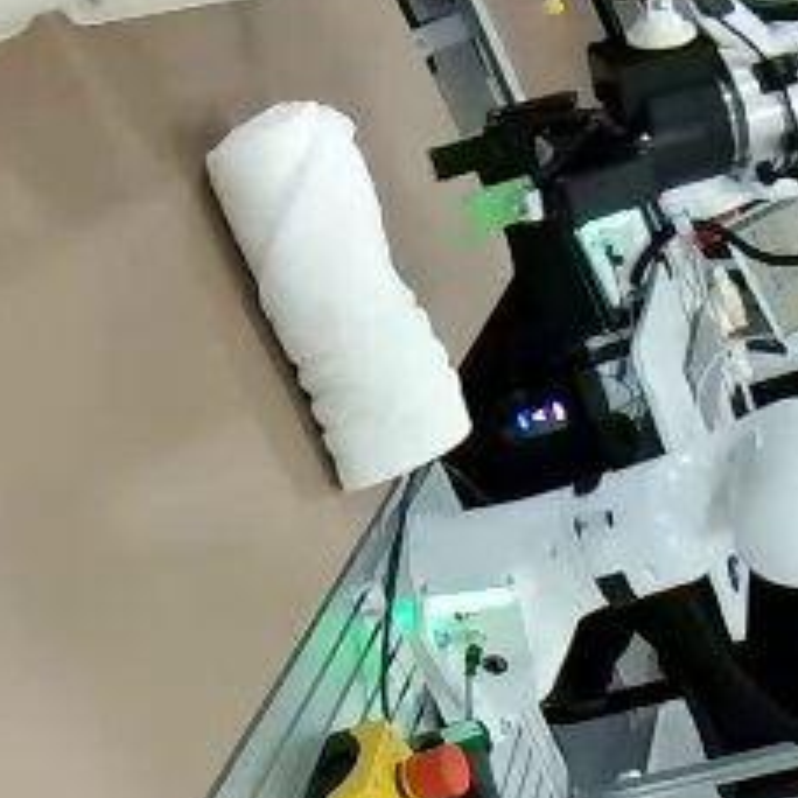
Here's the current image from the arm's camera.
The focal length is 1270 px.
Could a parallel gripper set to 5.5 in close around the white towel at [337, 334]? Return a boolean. True
